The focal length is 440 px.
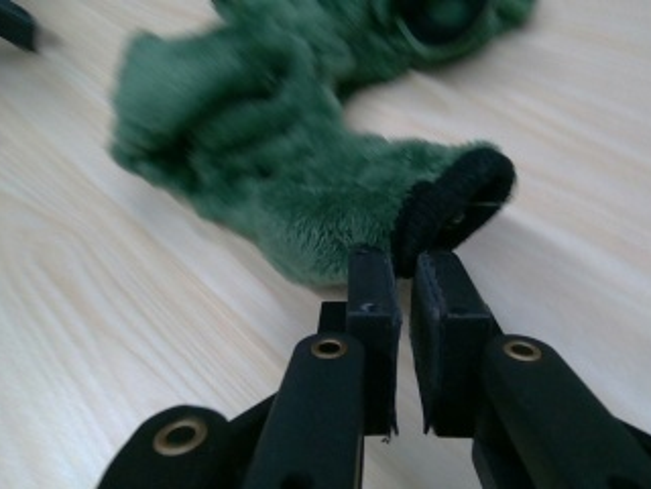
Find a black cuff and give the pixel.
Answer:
[452, 204]

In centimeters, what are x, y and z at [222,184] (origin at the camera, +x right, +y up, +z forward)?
(-4.0, 2.4, 17.7)

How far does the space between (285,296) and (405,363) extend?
0.053 meters

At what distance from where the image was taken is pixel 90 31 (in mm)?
296

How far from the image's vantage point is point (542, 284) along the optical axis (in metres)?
0.152

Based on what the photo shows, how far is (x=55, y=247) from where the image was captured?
0.648 feet

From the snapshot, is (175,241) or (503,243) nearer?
(503,243)

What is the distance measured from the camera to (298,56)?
0.585 ft

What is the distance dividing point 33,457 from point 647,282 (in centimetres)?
21.4

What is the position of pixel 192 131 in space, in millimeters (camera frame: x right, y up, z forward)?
(-51, 43, 173)

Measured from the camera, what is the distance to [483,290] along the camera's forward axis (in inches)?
6.10

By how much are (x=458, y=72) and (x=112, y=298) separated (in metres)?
0.189

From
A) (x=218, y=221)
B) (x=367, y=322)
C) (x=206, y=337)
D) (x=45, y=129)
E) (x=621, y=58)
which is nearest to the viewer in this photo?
(x=367, y=322)

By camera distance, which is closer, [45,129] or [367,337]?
[367,337]

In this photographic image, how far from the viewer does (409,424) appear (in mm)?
134

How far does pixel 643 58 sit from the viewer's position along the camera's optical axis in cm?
20.4

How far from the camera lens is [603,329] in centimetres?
14.0

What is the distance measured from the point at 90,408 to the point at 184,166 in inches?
3.69
